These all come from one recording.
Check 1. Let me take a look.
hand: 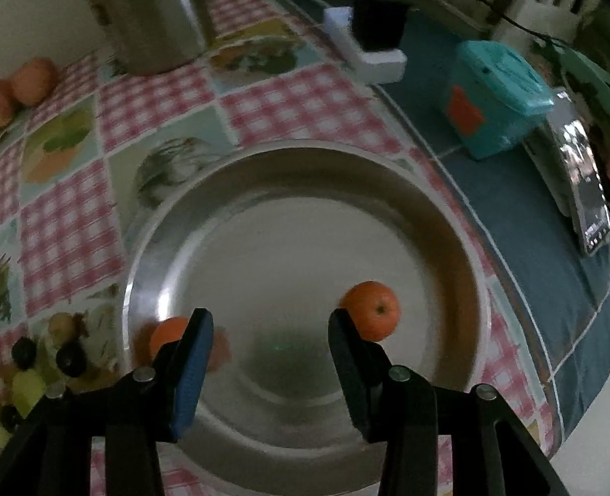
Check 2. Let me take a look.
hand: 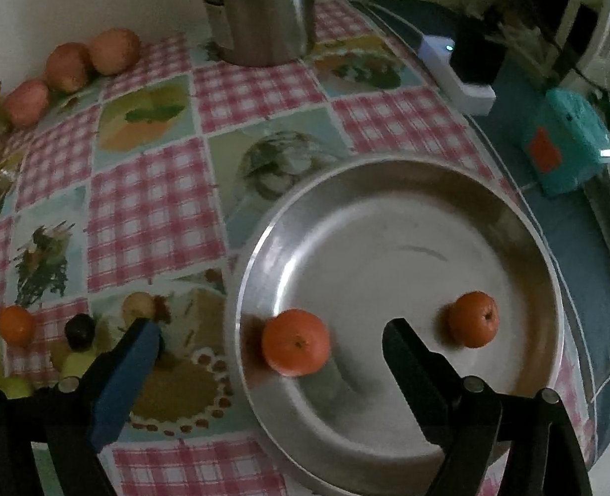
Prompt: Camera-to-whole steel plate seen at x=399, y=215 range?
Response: 22.7 cm

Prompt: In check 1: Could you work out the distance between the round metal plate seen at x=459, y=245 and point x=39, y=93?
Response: 51.8 cm

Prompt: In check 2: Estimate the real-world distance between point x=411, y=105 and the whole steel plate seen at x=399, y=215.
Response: 13.6 cm

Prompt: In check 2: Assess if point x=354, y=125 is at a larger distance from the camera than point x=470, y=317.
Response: yes

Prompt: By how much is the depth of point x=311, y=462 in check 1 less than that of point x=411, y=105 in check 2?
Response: 11.5 cm

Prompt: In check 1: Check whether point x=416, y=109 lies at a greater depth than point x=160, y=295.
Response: yes

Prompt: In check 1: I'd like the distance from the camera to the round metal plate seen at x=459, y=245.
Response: 18.6 cm

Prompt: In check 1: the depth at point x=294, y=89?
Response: 26.4 cm

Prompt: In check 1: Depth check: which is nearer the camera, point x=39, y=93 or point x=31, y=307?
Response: point x=31, y=307

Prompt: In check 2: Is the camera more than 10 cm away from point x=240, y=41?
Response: yes

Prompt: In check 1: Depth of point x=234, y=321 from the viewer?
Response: 19.9 cm

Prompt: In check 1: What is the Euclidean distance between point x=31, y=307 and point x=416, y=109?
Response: 41.2 cm

